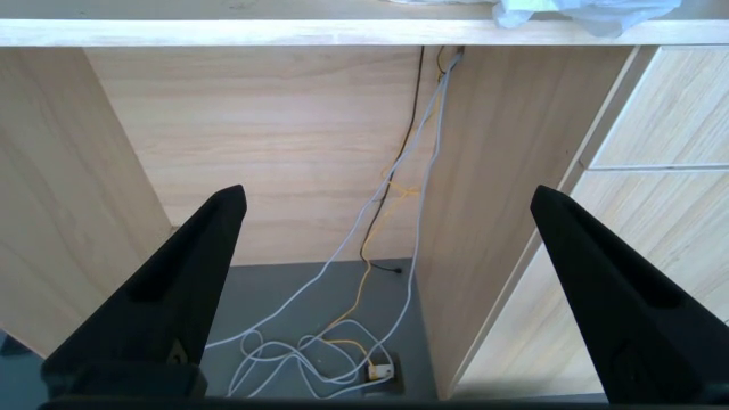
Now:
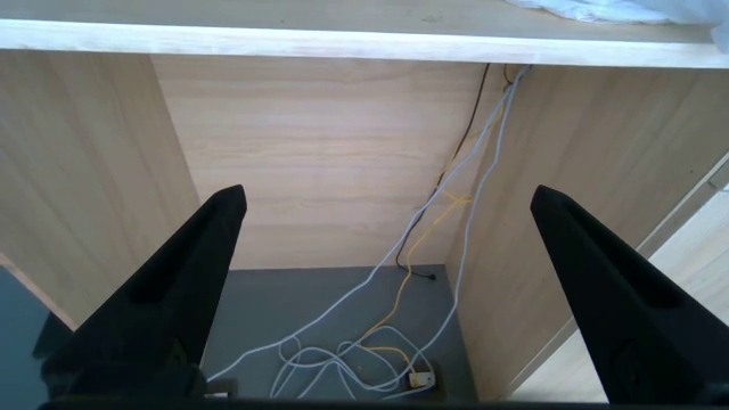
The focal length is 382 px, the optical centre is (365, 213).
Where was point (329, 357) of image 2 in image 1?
[290, 350]
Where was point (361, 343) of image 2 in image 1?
[322, 336]
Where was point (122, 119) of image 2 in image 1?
[53, 118]
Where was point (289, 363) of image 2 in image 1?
[250, 357]
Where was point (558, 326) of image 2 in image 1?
[484, 314]
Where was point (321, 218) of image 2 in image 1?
[281, 213]
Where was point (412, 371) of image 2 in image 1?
[370, 364]
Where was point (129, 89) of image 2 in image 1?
[61, 90]
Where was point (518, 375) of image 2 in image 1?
[461, 365]
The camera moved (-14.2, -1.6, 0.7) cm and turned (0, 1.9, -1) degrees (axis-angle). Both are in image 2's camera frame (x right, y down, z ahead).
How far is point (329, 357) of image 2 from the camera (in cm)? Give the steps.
In image 1: (290, 350)
Lens distortion: small
With the camera's turn undone = (290, 350) rotated by (0, -1.9, 1) degrees = (274, 350)
Shift in x = 274 - 329 = -55 px
Pixels from centre = 274 - 365 = -91 px
Depth = (focal length * move right - pixels from centre * move ahead) / shift = (382 * (-14.2) - (-91) * 0.7) / (-55) = (-5424.4 - (-63.7)) / (-55) = -5360.7 / (-55) = 97.5 cm
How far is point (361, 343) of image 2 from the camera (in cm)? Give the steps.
In image 1: (322, 336)
Lens distortion: small
With the camera's turn undone = (322, 336) rotated by (0, -1.9, 1) degrees = (307, 336)
Shift in x = 307 - 361 = -54 px
Pixels from centre = 307 - 365 = -58 px
Depth = (focal length * move right - pixels from centre * move ahead) / shift = (382 * (-14.2) - (-58) * 0.7) / (-54) = (-5424.4 - (-40.6)) / (-54) = -5383.8 / (-54) = 99.7 cm
